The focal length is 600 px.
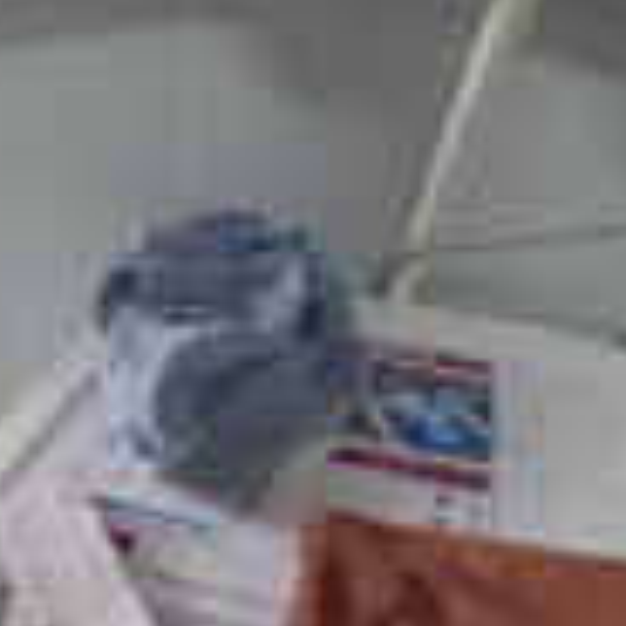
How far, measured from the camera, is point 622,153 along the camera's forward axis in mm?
361

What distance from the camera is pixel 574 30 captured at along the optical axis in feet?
1.096

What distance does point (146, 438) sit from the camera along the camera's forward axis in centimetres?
25.2

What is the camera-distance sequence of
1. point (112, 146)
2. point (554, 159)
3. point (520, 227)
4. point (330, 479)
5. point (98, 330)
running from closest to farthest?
point (330, 479)
point (98, 330)
point (554, 159)
point (520, 227)
point (112, 146)

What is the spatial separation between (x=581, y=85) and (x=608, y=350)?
186 mm

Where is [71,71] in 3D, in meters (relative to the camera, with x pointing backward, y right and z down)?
(-0.438, -0.198, -0.208)

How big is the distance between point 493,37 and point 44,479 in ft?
0.959

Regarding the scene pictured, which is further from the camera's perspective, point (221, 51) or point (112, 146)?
point (112, 146)

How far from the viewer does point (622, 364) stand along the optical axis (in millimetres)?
370

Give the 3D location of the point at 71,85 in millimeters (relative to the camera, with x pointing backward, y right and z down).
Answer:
(-444, -199, -198)

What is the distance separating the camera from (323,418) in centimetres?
28.4

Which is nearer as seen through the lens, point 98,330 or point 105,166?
point 98,330

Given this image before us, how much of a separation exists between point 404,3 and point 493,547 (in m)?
0.337

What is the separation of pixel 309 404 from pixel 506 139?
23.4 cm

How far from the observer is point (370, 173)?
420mm

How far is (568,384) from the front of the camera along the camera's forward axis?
1.134 ft

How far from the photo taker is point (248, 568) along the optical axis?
214 millimetres

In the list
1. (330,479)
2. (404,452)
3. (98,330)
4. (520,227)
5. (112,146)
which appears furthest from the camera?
(112,146)

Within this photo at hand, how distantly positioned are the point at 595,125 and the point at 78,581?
396mm

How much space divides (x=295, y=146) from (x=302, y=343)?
17.2cm

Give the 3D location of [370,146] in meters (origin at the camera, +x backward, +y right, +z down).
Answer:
(-0.412, 0.040, -0.120)

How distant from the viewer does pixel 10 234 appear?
523mm

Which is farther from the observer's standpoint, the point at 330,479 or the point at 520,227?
the point at 520,227
